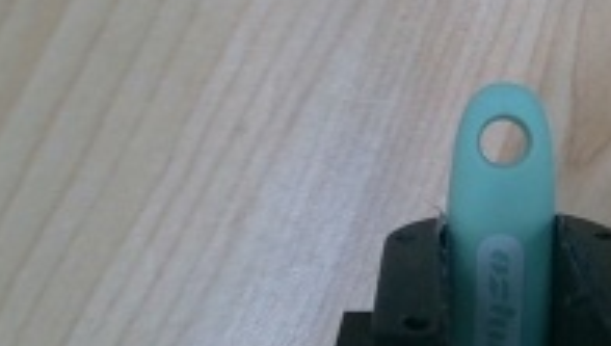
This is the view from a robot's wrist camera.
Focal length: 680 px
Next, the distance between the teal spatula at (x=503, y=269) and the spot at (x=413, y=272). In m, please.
0.019 m
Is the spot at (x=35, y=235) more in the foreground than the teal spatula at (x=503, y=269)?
no
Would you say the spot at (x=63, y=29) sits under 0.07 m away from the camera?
no
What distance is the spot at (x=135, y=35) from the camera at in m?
0.153 m
